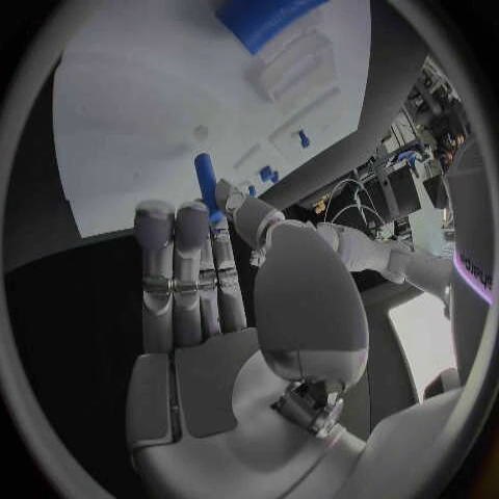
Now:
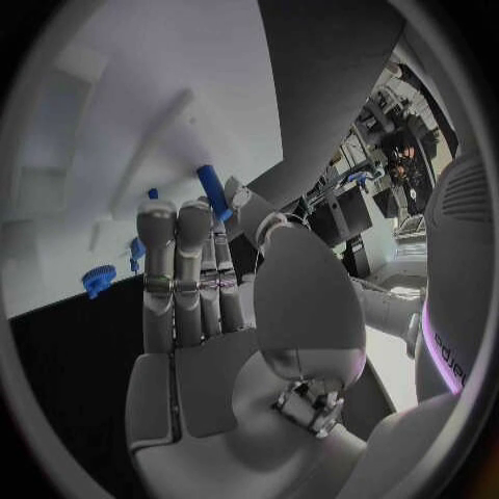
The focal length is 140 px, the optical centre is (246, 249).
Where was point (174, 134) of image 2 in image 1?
[323, 105]
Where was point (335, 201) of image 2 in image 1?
[386, 178]
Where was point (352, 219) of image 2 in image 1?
[402, 199]
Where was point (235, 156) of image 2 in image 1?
[337, 124]
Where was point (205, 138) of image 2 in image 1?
[331, 111]
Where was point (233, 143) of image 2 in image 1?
[339, 117]
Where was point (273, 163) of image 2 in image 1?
[350, 133]
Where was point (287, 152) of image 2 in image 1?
[359, 126]
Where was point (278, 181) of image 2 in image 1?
[348, 147]
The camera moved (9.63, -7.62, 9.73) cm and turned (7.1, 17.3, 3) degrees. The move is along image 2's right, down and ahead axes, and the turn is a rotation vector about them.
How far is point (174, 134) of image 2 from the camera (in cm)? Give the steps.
In image 1: (323, 105)
Lens distortion: too large to triangulate
Estimated depth ≈ 7.3 cm
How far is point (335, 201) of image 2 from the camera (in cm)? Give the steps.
In image 1: (386, 178)
Lens distortion: too large to triangulate
Estimated depth ≈ 92.2 cm
